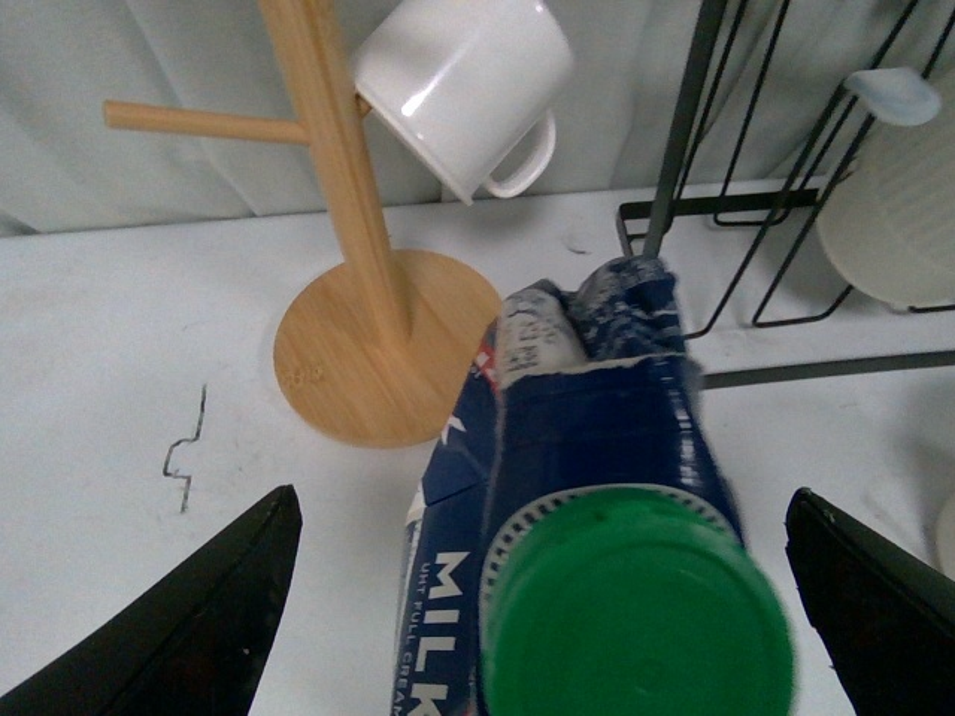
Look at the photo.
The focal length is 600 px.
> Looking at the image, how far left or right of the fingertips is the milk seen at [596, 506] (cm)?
right: 0.2 cm
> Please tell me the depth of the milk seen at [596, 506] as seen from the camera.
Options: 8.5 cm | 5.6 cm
5.6 cm
